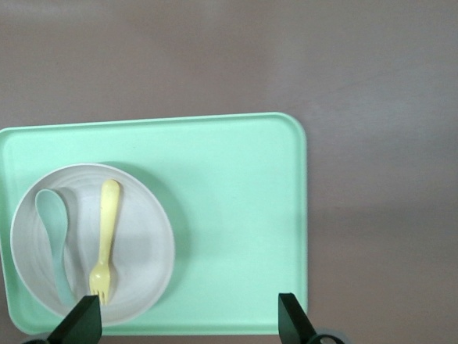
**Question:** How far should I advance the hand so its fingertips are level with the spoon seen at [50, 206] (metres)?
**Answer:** 0.195 metres

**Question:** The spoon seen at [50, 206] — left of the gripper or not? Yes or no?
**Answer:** yes

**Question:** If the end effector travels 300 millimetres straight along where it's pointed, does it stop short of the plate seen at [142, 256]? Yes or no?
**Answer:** no

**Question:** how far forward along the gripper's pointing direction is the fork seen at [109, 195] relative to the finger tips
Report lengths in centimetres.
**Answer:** 19.5 centimetres

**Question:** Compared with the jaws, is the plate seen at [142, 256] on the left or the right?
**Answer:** left

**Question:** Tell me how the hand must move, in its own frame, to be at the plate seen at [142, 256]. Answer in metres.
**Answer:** left 0.070 metres, down 0.047 metres, forward 0.205 metres

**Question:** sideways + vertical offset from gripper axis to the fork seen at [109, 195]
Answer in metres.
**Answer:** left 0.104 metres, up 0.030 metres

